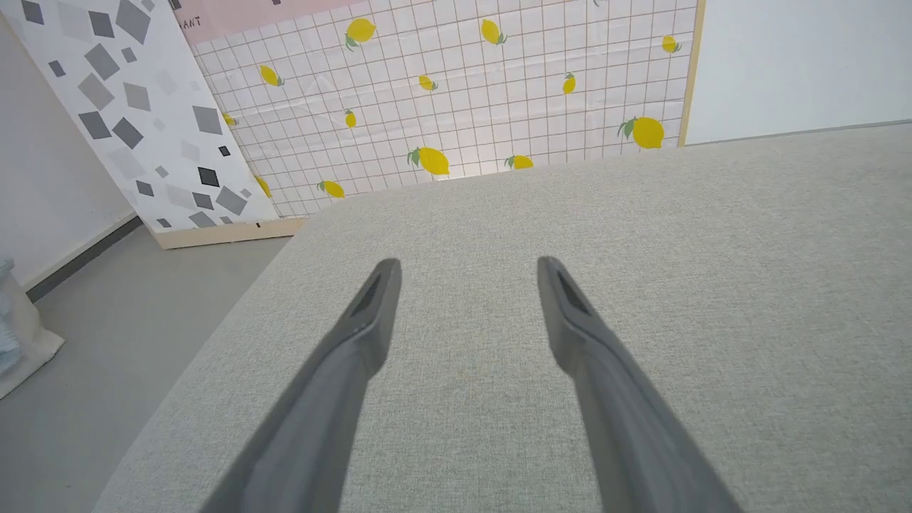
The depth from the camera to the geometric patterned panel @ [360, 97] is 94 centimeters.
